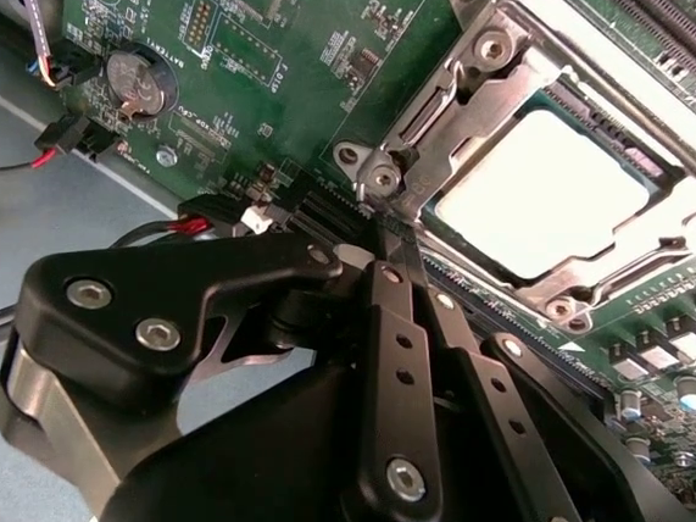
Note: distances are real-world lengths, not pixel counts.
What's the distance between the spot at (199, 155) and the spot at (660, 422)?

Approx. 196 mm.

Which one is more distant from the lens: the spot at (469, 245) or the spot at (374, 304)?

The spot at (469, 245).

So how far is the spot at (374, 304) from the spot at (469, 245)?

Approx. 56 mm.

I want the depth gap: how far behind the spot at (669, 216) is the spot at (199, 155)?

Approx. 49 mm.

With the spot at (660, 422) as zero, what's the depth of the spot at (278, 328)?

Approx. -69 mm.

